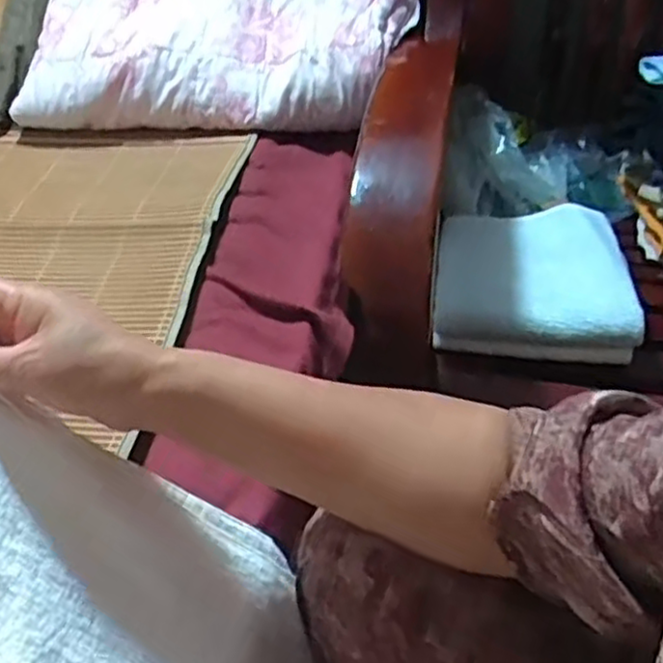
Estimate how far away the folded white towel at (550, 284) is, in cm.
73.2
